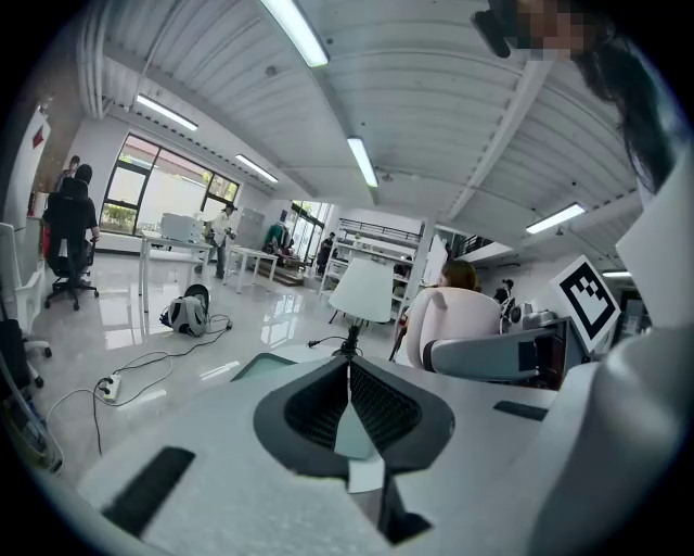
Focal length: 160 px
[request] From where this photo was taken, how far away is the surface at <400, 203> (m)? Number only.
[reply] 3.85
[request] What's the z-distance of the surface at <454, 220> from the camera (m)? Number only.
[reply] 3.49
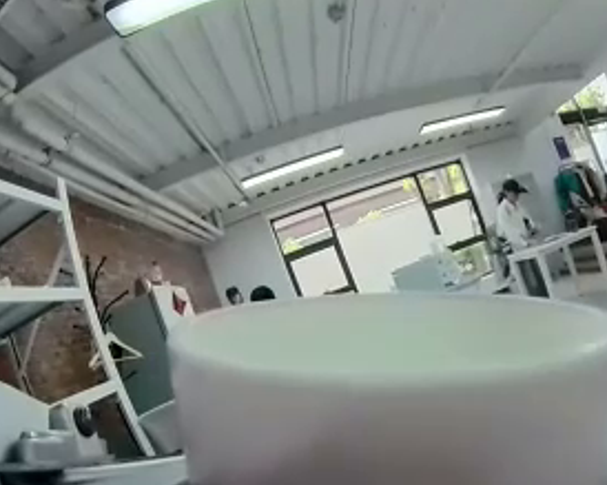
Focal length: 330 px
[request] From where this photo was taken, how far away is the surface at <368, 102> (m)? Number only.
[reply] 3.53
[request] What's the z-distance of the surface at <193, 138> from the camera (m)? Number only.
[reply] 3.31
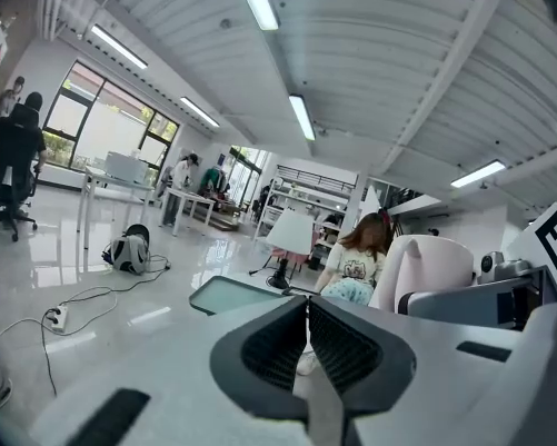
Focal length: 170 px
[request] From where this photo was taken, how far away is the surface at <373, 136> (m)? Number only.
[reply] 2.54
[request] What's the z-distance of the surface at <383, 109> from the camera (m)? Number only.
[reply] 1.86
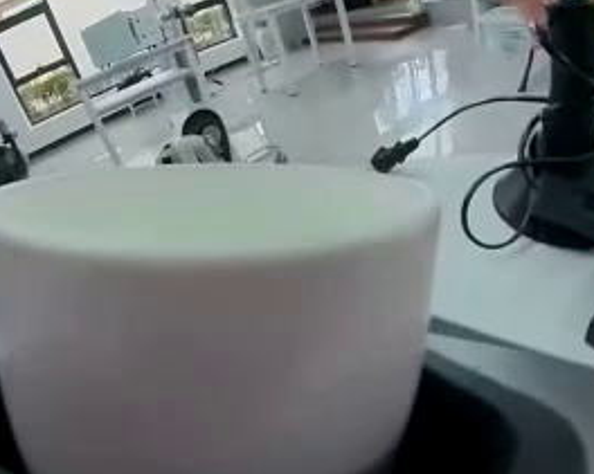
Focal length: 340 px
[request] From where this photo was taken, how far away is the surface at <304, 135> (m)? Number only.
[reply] 2.04
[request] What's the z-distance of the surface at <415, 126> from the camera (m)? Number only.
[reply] 1.79
